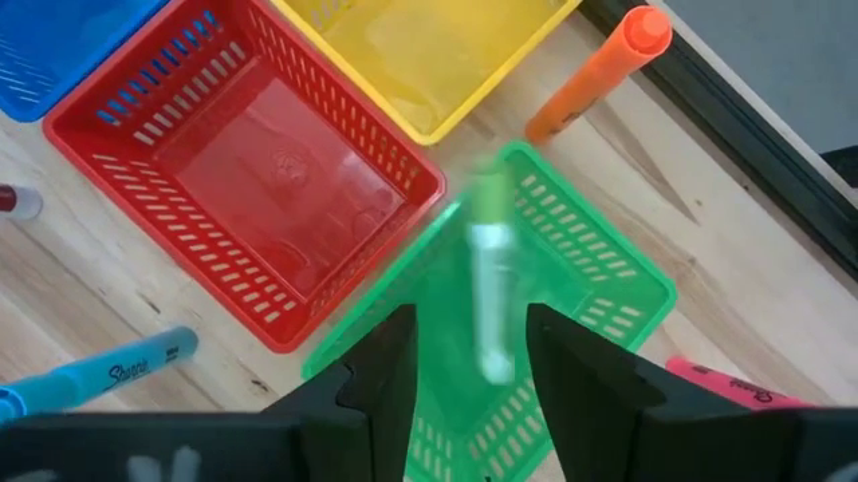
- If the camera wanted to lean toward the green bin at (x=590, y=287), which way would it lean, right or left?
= right
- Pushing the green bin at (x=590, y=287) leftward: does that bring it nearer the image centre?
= yes
